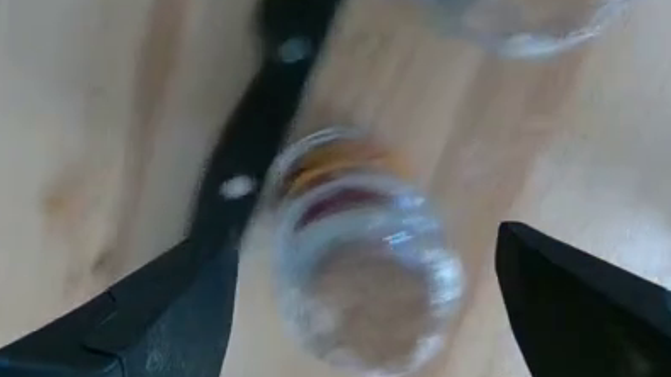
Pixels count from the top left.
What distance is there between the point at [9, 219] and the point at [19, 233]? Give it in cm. 0.5cm
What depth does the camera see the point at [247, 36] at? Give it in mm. 140mm
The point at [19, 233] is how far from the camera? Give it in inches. 6.2in
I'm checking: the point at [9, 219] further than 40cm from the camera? Nope
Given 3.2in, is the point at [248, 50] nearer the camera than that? Nope
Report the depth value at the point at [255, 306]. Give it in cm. 17.7cm
